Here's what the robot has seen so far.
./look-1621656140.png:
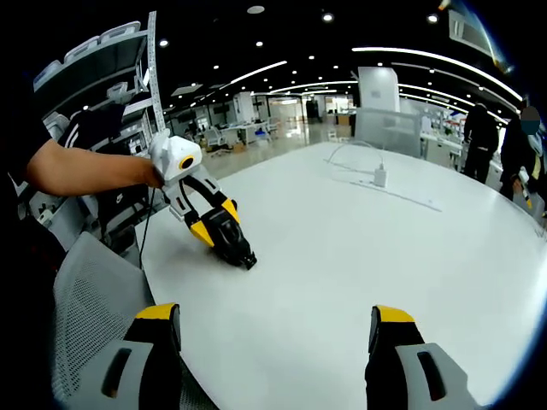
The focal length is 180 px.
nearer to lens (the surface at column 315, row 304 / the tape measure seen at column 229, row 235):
surface at column 315, row 304
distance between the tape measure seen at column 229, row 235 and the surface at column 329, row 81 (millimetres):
6243
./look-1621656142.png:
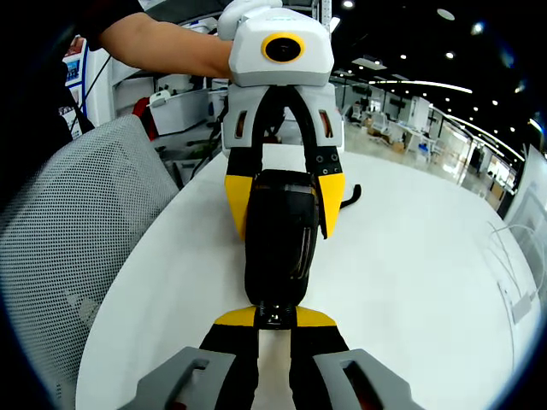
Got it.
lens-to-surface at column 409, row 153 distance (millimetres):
3345
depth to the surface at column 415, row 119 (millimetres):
3457
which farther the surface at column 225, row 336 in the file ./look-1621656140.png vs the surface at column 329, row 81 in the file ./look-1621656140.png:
surface at column 329, row 81 in the file ./look-1621656140.png
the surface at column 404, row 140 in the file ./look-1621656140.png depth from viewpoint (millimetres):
842
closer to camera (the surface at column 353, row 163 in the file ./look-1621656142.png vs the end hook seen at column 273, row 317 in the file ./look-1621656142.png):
end hook seen at column 273, row 317 in the file ./look-1621656142.png
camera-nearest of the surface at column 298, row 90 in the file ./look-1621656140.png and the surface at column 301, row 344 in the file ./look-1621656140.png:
surface at column 301, row 344 in the file ./look-1621656140.png
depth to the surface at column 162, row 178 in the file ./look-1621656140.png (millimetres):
251
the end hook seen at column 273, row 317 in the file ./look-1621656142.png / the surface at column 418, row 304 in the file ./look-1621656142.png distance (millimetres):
146
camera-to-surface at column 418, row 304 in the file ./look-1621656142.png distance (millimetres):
123
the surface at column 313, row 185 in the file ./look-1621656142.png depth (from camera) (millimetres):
112
